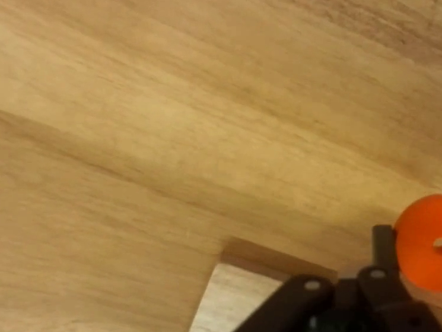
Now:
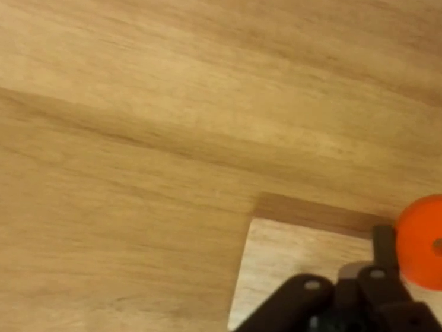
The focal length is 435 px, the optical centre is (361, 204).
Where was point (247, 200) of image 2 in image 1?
[216, 242]
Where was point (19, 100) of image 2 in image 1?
[9, 121]
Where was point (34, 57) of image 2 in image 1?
[30, 84]
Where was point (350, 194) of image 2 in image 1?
[317, 249]
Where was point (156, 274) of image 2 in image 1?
[115, 301]
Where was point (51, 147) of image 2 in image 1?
[33, 169]
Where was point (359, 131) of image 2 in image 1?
[335, 192]
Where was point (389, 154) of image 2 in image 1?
[360, 217]
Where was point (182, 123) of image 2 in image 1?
[164, 163]
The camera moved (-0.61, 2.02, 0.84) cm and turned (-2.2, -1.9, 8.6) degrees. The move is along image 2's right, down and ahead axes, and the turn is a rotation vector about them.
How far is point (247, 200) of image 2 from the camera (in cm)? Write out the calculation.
Match in image 1: (216, 242)
Lens distortion: small
With the camera's turn undone = (216, 242) rotated by (2.2, 1.9, -8.6) degrees = (238, 245)
Disparity in y = 245 - 200 = 45 px
Pixels from centre = 245 - 204 = 41 px
Depth = (focal length * move down - pixels from centre * move ahead) / disparity = (435 * 2.02 - 41 * 0.84) / 45 = (878.7 - 34.44) / 45 = 844.26 / 45 = 18.8 cm
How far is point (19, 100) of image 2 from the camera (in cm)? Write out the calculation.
Match in image 1: (9, 121)
Lens distortion: small
With the camera's turn undone = (9, 121) rotated by (2.2, 1.9, -8.6) degrees = (21, 158)
Disparity in y = 158 - 100 = 58 px
Pixels from centre = 158 - 204 = -46 px
Depth = (focal length * move down - pixels from centre * move ahead) / disparity = (435 * 2.02 - (-46) * 0.84) / 58 = (878.7 - (-38.64)) / 58 = 917.34 / 58 = 15.8 cm
